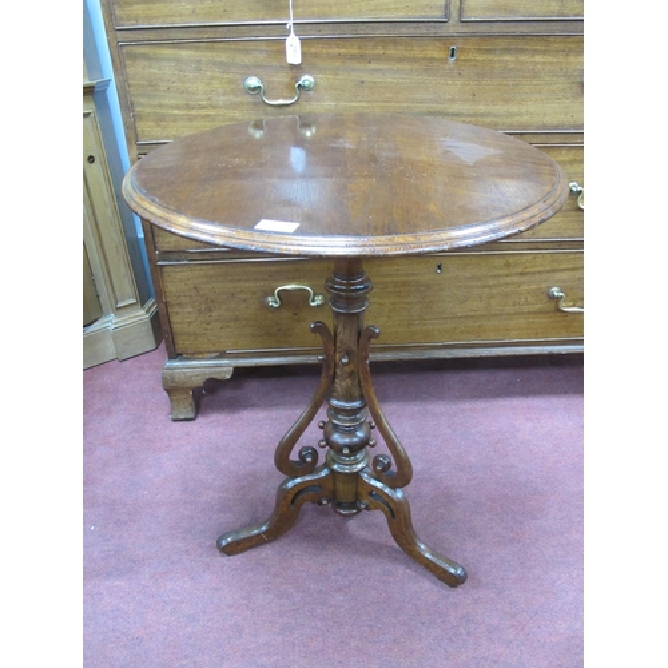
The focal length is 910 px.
Prompt: Work out how far the carved wooden leg at column 405, row 528 is from the camera's viewpoint. I need it in m.
Response: 1.54

Prompt: Is the drawer front at column 358, row 80 nearer the camera than the white paper label tag at column 275, row 226, or is it the reverse?
Response: white paper label tag

Prompt: i need the depth for the spot at column 130, row 559
I need it in m.
Response: 1.60

Prompt: Which lies at the greater depth: the spot at column 178, row 348 or the spot at column 482, row 230?
Response: spot at column 178, row 348

Prompt: What depth would a depth sensor at the camera report for the brass drawer handle at column 259, row 90 in m?
Response: 1.63

Prompt: What is the direct line distance between the drawer front at column 358, row 80 and the carved wooden leg at column 405, row 528 in m?
Response: 0.80

Prompt: Checking: how far is the spot at column 239, row 488 from my camera right now in m?
Response: 1.74

